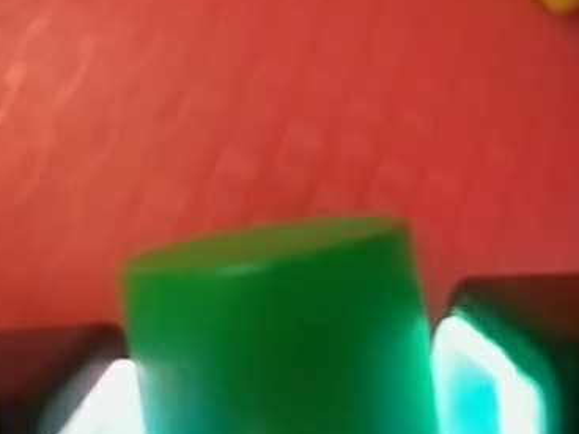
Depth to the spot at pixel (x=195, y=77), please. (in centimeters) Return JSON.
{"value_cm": 8.9}
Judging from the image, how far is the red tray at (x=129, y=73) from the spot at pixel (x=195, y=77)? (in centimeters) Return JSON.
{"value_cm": 1.1}
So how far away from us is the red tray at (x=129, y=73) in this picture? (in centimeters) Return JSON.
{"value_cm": 8.7}
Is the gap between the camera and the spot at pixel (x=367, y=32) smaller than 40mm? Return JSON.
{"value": false}
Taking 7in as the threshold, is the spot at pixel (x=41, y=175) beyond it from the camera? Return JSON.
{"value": false}
